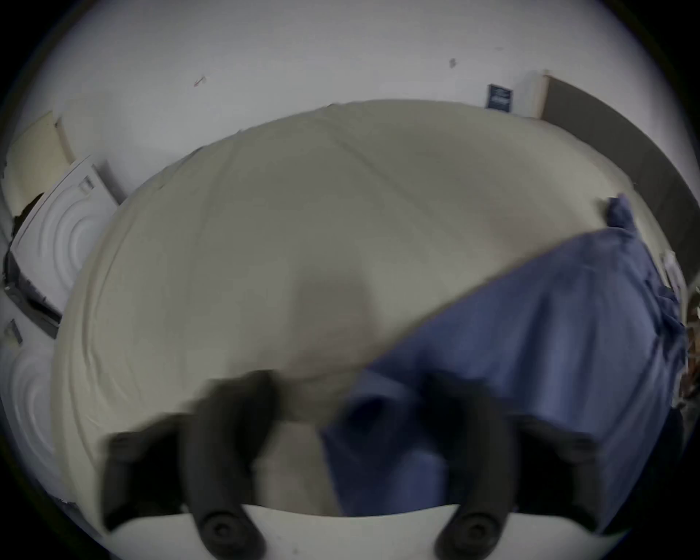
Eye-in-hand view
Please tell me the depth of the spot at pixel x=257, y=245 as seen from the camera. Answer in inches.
6.7in

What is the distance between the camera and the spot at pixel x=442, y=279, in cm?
12.7cm

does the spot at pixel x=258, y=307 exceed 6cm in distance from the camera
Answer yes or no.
Yes

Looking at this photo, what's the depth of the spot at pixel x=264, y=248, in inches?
6.5in

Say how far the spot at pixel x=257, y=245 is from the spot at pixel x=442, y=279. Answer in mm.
151mm

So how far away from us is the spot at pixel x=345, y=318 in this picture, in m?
0.122m

